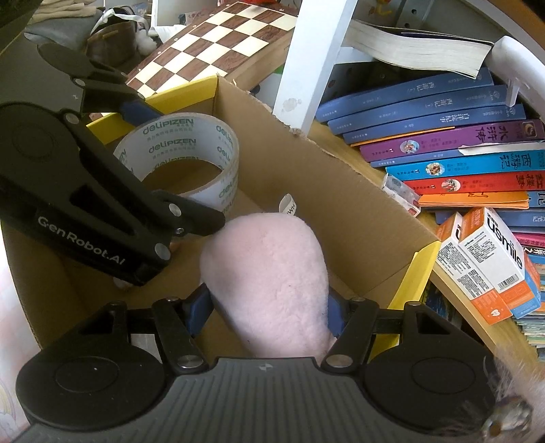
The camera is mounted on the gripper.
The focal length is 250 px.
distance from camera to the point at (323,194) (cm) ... 19.9
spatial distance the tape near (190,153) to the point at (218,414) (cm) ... 18.6
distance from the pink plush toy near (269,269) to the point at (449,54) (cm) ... 22.0
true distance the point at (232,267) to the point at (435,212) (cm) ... 26.8
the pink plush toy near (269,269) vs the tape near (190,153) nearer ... pink plush toy
